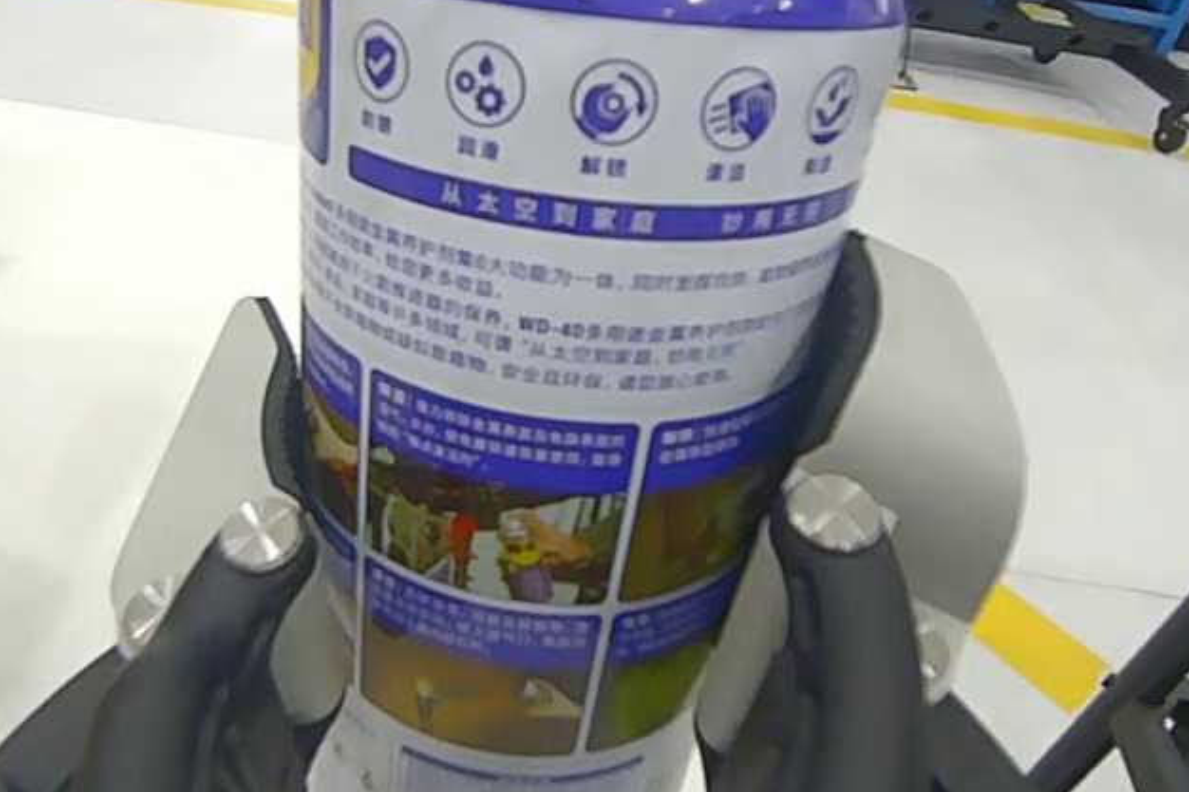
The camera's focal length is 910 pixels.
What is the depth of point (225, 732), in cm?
7.6
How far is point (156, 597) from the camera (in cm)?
8.4
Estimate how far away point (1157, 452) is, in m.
1.253
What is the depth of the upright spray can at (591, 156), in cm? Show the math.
True span ≈ 5.4 cm
Edge pixels: (301, 156), (867, 156)
Span in pixels = 867 − 301 = 566 px
Distance from the camera = focal length × true span ÷ span in pixels = 910 × 5.4 ÷ 566 = 8.7 cm
